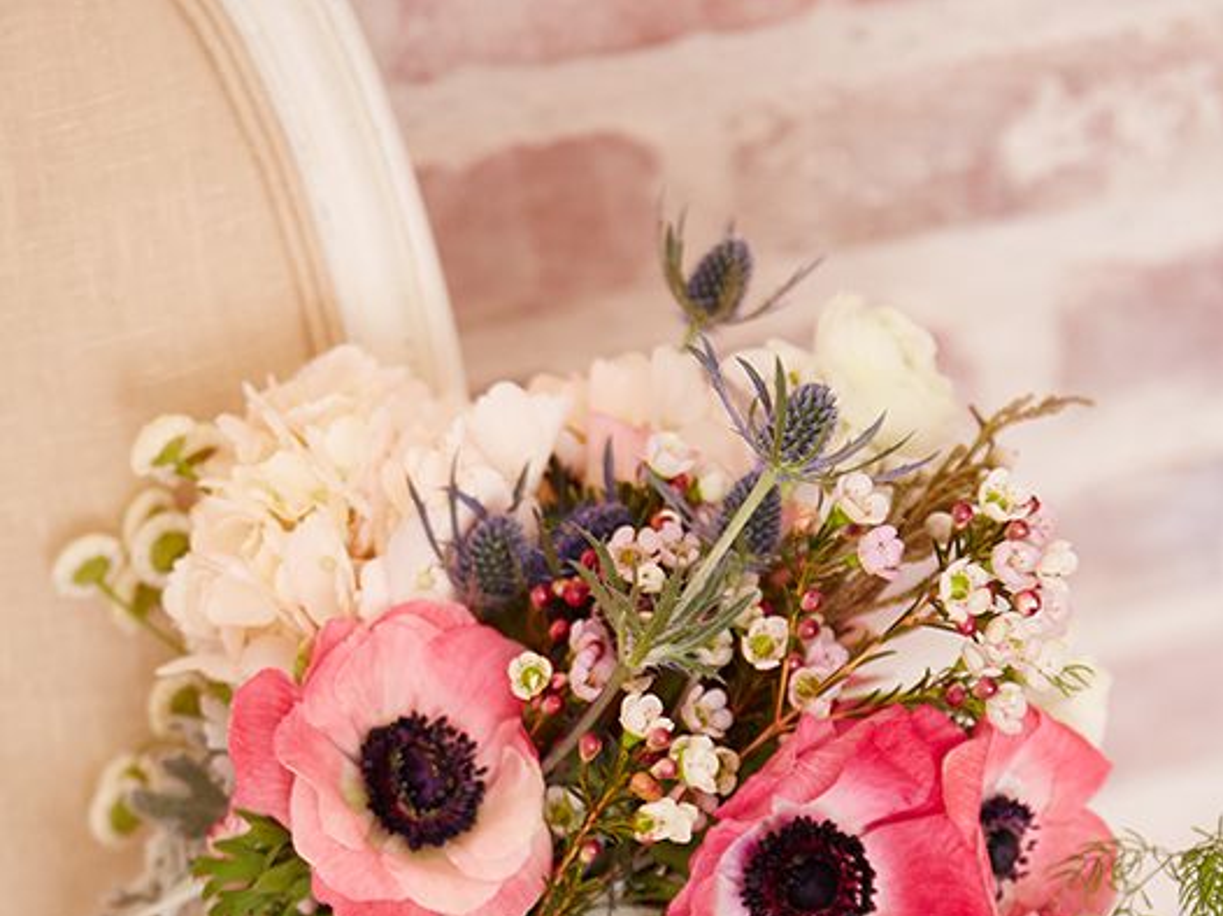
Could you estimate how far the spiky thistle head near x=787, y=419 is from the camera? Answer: around 64.5 cm
